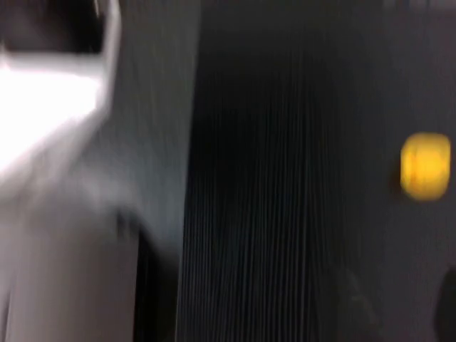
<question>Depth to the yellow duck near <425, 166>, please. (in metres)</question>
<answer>0.465 metres.</answer>
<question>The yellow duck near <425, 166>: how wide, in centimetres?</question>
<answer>5.2 centimetres.</answer>
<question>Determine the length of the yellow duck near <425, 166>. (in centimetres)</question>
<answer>7.7 centimetres.</answer>
